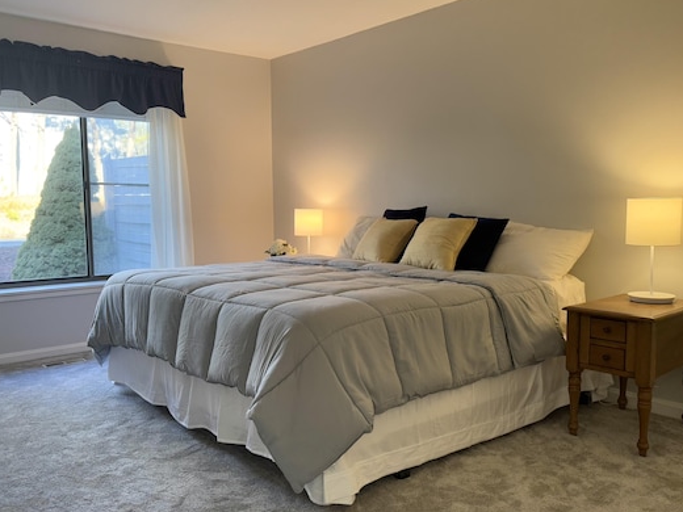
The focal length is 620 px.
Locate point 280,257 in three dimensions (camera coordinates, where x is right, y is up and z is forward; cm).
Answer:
(-43, -1, 429)

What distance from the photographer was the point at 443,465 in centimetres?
260

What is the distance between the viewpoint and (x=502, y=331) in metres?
2.85

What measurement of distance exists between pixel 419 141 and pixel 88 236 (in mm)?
2746

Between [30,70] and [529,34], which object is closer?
[529,34]

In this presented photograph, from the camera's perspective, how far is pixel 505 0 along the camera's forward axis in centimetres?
382

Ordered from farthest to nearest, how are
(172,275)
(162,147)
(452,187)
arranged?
1. (162,147)
2. (452,187)
3. (172,275)

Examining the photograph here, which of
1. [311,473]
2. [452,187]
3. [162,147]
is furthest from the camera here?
[162,147]

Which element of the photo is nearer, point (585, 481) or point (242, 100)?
point (585, 481)

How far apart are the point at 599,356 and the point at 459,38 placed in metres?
2.36

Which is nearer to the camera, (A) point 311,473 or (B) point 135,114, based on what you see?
(A) point 311,473

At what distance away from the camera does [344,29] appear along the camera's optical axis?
4808 millimetres

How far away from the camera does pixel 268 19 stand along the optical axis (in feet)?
14.8

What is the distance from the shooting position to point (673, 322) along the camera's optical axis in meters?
2.77

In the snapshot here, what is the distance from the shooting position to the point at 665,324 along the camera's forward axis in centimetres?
271

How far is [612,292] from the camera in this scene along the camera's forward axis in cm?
341

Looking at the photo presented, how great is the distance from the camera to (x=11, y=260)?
4708mm

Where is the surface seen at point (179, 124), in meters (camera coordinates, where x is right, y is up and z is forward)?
(-1.34, 1.09, 5.11)

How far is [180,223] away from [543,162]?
9.65 feet

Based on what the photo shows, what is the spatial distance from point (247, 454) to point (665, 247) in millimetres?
2344

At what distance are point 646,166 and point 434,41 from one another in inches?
69.1

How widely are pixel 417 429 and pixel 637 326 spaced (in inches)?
41.6

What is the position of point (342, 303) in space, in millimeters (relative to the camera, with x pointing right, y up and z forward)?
(3, -192, 2453)
